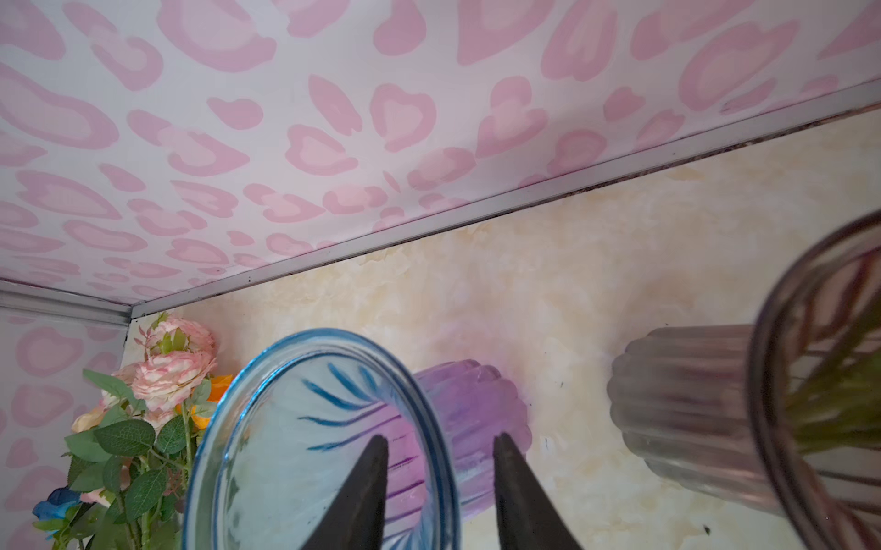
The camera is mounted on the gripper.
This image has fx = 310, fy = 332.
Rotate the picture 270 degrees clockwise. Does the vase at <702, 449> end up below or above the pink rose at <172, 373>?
above
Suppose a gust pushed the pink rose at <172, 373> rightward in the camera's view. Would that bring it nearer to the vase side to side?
yes
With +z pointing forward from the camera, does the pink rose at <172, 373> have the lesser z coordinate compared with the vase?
no
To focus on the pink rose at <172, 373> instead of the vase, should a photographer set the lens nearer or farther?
farther
